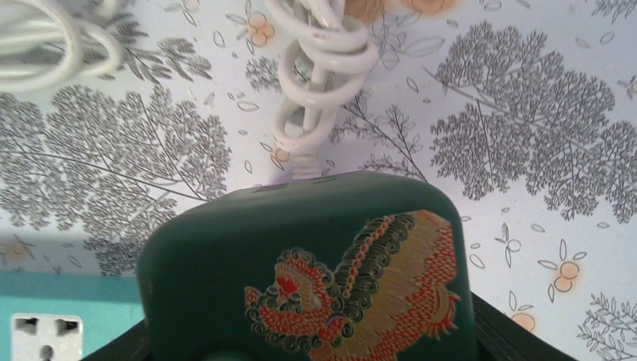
To line the tool tip up with the teal power strip, do you move up or down in the image? Use a full sentence.
The gripper, to aim squarely at the teal power strip, must move in the image down.
From the jaws, how far left or right is the teal power strip? Use a full sentence.
Lining my fingers up with the teal power strip takes a sideways move of 10.6 centimeters to the left.
Along the gripper's forward direction, how far do the fingertips have left to the teal power strip? Use a full sentence.
Along the gripper's pointing direction, the teal power strip lies ahead of the fingertips by 3.7 centimeters.
